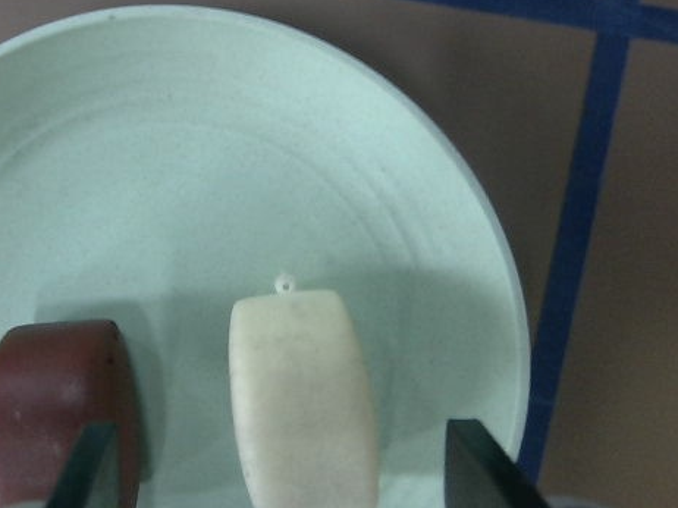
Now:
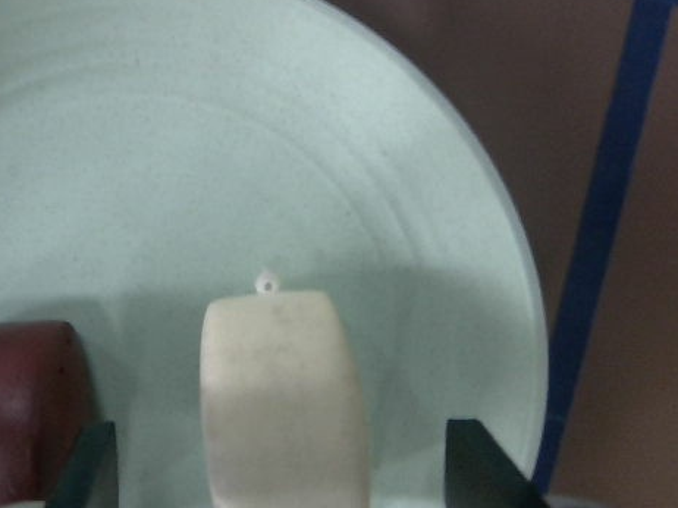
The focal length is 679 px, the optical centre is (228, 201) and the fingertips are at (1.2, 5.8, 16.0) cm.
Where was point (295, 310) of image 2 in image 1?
[310, 306]
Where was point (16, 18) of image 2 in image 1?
[68, 62]
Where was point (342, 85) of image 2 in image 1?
[345, 113]
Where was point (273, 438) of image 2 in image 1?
[294, 412]
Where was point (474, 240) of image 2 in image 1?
[463, 243]
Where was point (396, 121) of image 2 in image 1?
[393, 142]
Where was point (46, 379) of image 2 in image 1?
[97, 369]
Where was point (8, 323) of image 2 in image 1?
[60, 323]
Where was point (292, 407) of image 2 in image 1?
[309, 387]
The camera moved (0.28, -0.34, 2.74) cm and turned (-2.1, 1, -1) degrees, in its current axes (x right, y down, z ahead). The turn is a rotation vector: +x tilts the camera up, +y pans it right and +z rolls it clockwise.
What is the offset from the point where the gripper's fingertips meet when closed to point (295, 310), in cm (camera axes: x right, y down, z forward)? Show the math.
In image 1: (310, 306)
Lens distortion: small
With the camera's turn undone = (310, 306) rotated by (2.1, -1, 1) degrees = (296, 282)
Shift in y = 282 - 310 = -28 px
Pixels from centre = 282 - 201 = 81 px
Depth = (focal length · move down - pixels from centre · move ahead) / shift = (679 · (-0.34) - 81 · 2.74) / (-28) = (-230.86 - 221.94) / (-28) = -452.8 / (-28) = 16.2 cm
Right of the camera = (x - centre x) · depth / focal length = (295 - 228) · 16.2 / 679 = 1.6 cm
Down from the camera = (y - centre y) · depth / focal length = (310 - 201) · 16.2 / 679 = 2.6 cm
Offset = (right, down, depth) - fingertips = (1.6, 2.6, 16.2) - (1.2, 5.8, 16.0) = (0.4, -3.2, 0.2) cm
Between the fingers? no
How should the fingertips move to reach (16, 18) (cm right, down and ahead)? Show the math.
In image 1: (68, 62)
Lens distortion: small
With the camera's turn undone = (68, 62) rotated by (2.1, -1, 1) degrees = (57, 32)
Shift in x = 57 - 16 = 41 px
Pixels from centre = 57 - 228 = -171 px
Depth = (focal length · move right - pixels from centre · move ahead) / shift = (679 · 0.28 - (-171) · 2.74) / 41 = (190.12 - (-468.54)) / 41 = 658.66 / 41 = 16.1 cm
Right of the camera = (x - centre x) · depth / focal length = (16 - 228) · 16.1 / 679 = -5.0 cm
Down from the camera = (y - centre y) · depth / focal length = (18 - 201) · 16.1 / 679 = -4.3 cm
Offset = (right, down, depth) - fingertips = (-5.0, -4.3, 16.1) - (1.2, 5.8, 16.0) = (-6.2, -10.1, 0.1) cm
Between the fingers? no
